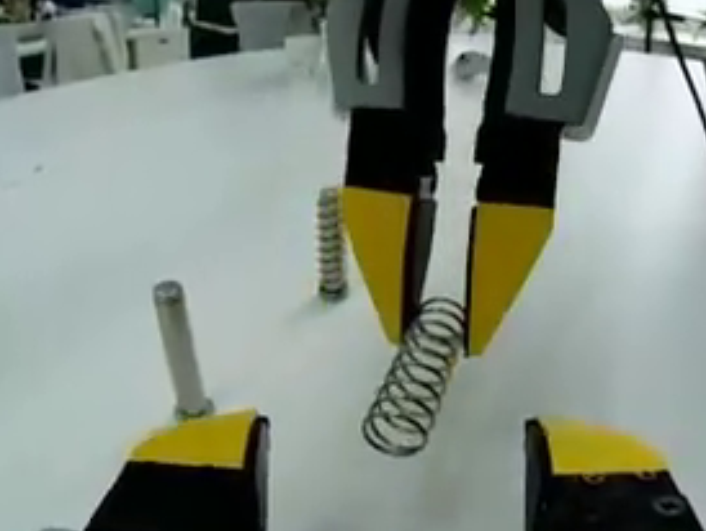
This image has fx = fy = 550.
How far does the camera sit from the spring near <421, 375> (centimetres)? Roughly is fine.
Somewhere near 16 cm.
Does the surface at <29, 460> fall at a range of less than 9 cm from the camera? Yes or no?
no
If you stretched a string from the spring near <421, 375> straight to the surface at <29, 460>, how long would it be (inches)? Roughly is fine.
Looks like 6 in.
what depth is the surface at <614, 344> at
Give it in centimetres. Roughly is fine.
Close to 24 cm.
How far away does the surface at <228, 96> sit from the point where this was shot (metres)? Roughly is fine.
0.82 m from the camera.
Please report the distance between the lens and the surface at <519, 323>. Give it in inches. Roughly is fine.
Estimated at 10 in.
